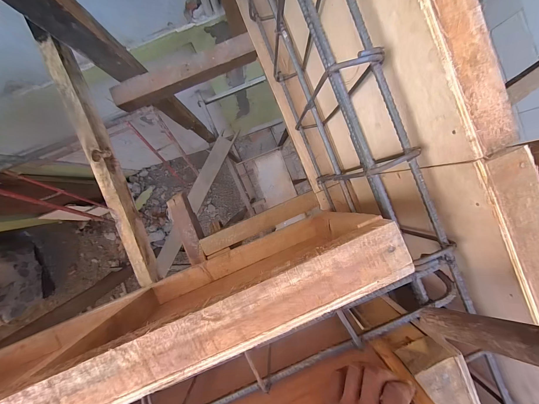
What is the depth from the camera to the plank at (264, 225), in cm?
68.6
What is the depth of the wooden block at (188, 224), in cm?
70.0
